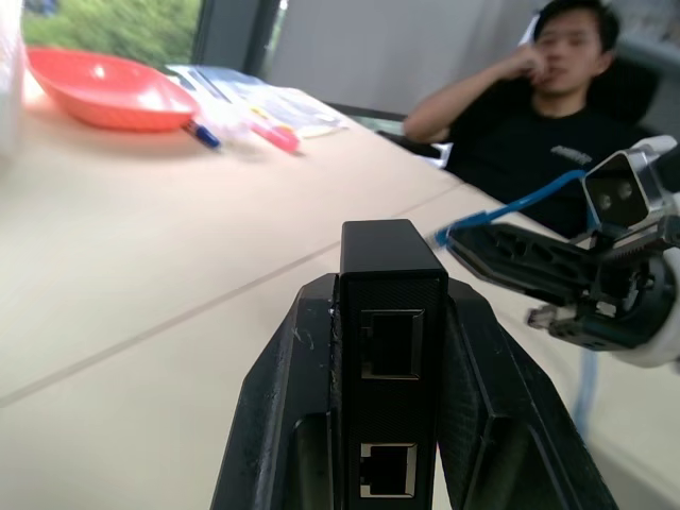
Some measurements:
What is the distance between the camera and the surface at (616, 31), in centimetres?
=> ~94.3 cm
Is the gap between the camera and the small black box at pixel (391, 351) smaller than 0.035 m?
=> No
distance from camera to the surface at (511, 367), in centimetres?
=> ~6.4 cm
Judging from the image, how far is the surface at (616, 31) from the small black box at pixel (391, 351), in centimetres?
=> ~118.9 cm
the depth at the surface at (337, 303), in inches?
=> ~3.1 in
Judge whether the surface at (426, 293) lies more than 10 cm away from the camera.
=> No
